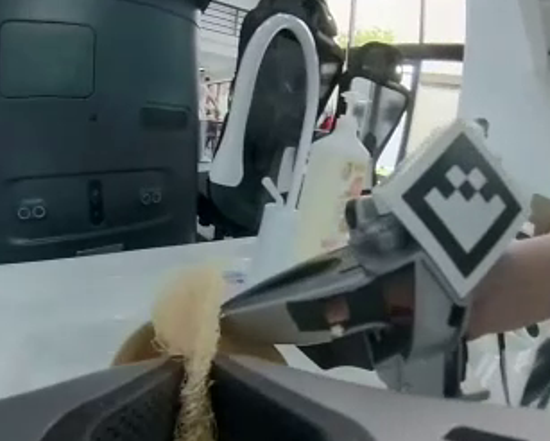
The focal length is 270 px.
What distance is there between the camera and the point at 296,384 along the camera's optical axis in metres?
0.082

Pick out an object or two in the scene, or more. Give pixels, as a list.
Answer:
- bowl (135, 348)

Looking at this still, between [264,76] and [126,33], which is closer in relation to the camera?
[126,33]

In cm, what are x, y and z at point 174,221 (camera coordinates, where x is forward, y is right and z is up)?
(58.4, -22.6, -0.1)

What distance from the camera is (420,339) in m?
0.129

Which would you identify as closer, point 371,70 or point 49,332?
point 49,332

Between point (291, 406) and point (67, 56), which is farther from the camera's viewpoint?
point (67, 56)

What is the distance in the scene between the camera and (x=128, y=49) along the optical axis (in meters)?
0.376

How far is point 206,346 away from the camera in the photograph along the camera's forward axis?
0.099 m

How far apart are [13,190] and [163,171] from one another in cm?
29.0

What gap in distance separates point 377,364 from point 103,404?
156 millimetres

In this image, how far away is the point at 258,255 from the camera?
1.449 ft

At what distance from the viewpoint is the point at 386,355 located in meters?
0.157

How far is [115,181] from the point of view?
435 mm

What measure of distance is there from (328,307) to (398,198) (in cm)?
6.7

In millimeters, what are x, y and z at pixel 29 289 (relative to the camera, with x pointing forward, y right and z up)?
(249, -311, -92)

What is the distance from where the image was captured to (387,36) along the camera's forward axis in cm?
459.6

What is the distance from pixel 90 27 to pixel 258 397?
0.524m
